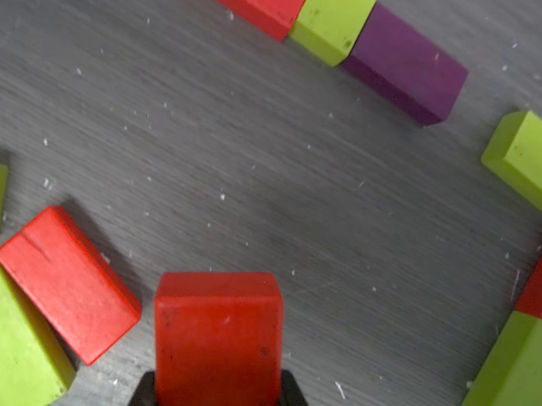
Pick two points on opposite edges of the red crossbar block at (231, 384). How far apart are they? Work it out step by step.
Real span ~ 2.9 cm
Edge pixels: (155, 384), (280, 384)
Span in the image = 280 - 155 = 125 px
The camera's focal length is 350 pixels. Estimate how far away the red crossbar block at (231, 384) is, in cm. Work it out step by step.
Depth = focal length * real span / span in the image = 350 * 2.9 / 125 = 8.1 cm
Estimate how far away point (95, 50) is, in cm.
15.7
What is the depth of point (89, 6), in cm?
15.7
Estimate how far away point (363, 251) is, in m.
0.17
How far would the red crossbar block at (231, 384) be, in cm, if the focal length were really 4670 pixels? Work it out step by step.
Depth = focal length * real span / span in the image = 4670 * 2.9 / 125 = 108.3 cm
